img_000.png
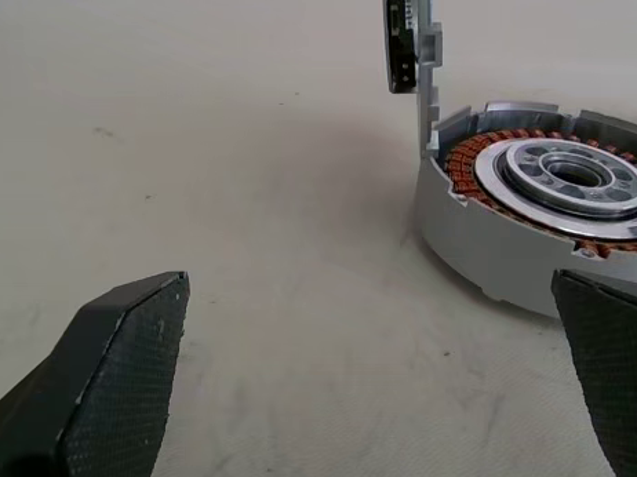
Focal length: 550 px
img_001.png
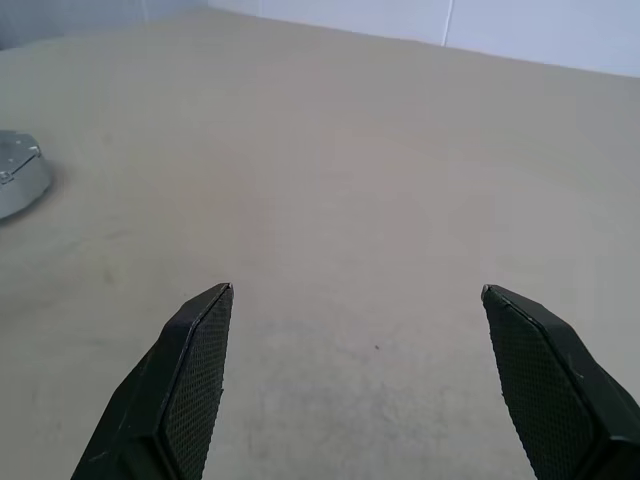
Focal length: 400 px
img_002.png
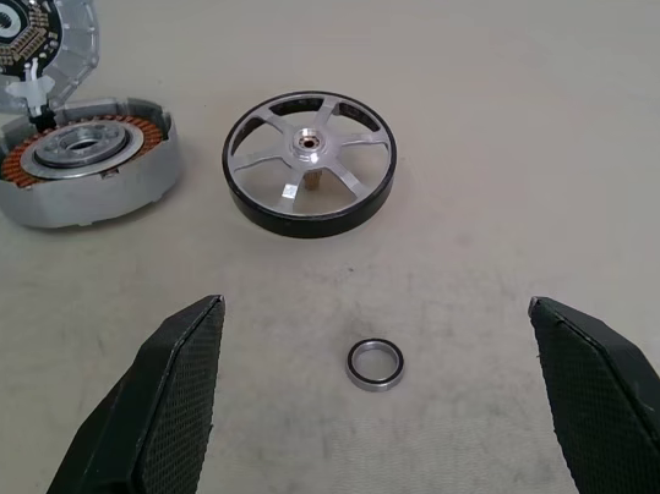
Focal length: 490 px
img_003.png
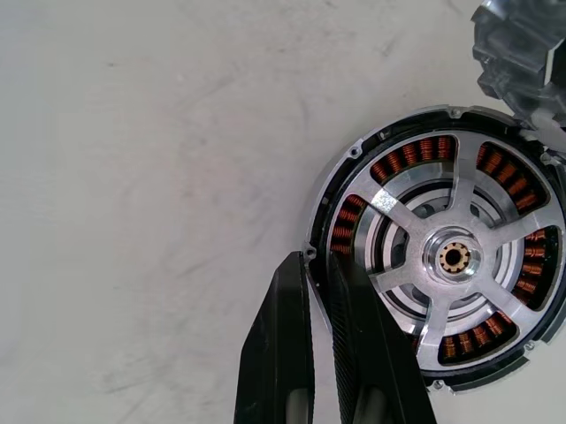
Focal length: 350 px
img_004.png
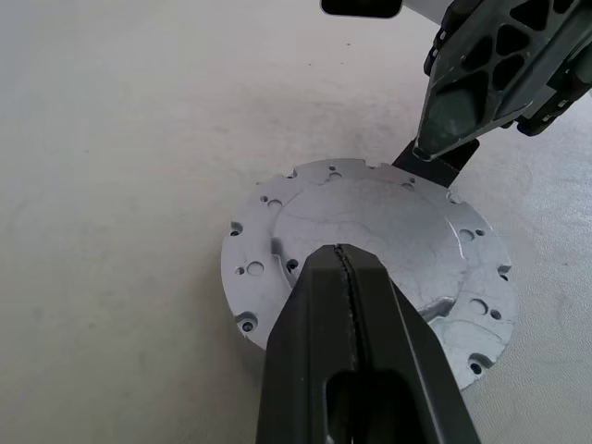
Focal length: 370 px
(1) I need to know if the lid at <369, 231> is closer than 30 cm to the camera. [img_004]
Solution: Yes
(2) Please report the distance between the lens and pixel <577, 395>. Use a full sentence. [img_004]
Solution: Pixel <577, 395> lies at roughly 12.8 cm from the camera.
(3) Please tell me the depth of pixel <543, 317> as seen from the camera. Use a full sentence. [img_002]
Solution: From where the picture was taken, pixel <543, 317> is about 9.8 cm away.
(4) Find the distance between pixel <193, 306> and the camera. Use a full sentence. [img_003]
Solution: Pixel <193, 306> is at a depth of 13.1 cm.
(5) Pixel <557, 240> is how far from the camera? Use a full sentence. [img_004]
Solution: The estimated depth of pixel <557, 240> from the camera is 17.5 cm.
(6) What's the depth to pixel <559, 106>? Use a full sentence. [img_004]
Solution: The distance from the camera to pixel <559, 106> is 12.5 cm.
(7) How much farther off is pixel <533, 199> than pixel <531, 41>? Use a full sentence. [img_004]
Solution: The front-to-back separation from pixel <531, 41> back to pixel <533, 199> is 9.0 cm.
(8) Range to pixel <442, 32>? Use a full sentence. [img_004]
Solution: The depth of pixel <442, 32> is 12.8 cm.
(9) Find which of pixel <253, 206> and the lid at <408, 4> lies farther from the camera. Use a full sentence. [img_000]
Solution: Between pixel <253, 206> and the lid at <408, 4>, the greater distance from the camera belongs to pixel <253, 206>.
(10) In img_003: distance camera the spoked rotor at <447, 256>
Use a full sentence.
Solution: The z-distance from the camera to the spoked rotor at <447, 256> is 10.4 cm.
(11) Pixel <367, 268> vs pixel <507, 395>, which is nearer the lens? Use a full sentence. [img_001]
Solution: Checking pixel <367, 268> against pixel <507, 395>, the one with less depth is pixel <507, 395>.
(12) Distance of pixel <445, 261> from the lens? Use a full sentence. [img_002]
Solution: From the lens, pixel <445, 261> is about 21.0 cm away.
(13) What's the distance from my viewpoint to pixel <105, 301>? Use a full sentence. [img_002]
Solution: The camera depth at pixel <105, 301> is 20.0 cm.
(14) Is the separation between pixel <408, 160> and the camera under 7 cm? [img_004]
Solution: No
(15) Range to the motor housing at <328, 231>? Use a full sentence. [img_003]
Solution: The motor housing at <328, 231> lies at roughly 10.5 cm from the camera.
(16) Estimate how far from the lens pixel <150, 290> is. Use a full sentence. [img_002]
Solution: Along the camera's viewing axis, pixel <150, 290> is 20.4 cm out.
